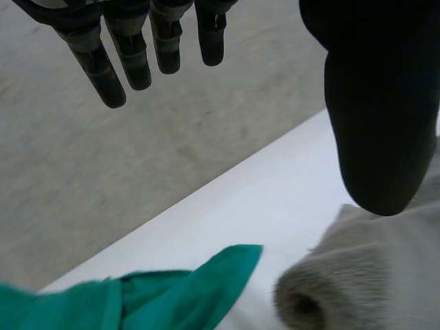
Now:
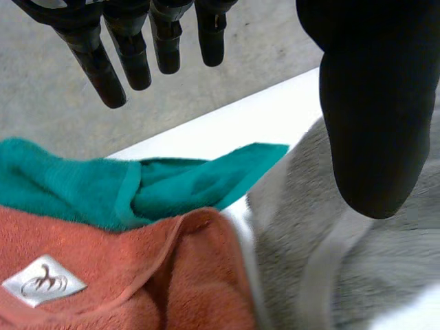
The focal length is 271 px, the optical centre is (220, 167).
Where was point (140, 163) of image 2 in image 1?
[120, 280]
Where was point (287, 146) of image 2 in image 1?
[260, 246]
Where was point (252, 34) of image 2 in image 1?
[214, 120]
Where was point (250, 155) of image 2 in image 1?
[227, 263]
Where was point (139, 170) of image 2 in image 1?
[119, 293]
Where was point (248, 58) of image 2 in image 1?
[214, 141]
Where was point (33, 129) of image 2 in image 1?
[6, 248]
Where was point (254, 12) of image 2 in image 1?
[213, 102]
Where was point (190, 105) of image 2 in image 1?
[166, 194]
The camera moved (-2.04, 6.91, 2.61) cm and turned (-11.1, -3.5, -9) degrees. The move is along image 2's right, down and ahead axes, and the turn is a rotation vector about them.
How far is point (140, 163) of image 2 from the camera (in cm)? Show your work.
Match in image 1: (120, 280)
Lens distortion: small
Corrected for the turn = (120, 280) rotated by (11.1, 3.5, 9) degrees = (132, 207)
Parallax in y = 207 - 163 = 44 px
Pixels from centre = 207 - 167 = 40 px
Depth = (focal length * move down - pixels from centre * move ahead) / parallax = (271 * 6.91 - 40 * 2.61) / 44 = (1872.61 - 104.4) / 44 = 1768.21 / 44 = 40.2 cm
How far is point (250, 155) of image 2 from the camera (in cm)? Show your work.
Match in image 1: (227, 263)
Lens distortion: small
Corrected for the turn = (227, 263) rotated by (11.1, 3.5, 9) degrees = (232, 209)
Parallax in y = 209 - 155 = 54 px
Pixels from centre = 209 - 167 = 42 px
Depth = (focal length * move down - pixels from centre * move ahead) / parallax = (271 * 6.91 - 42 * 2.61) / 54 = (1872.61 - 109.62) / 54 = 1762.99 / 54 = 32.6 cm
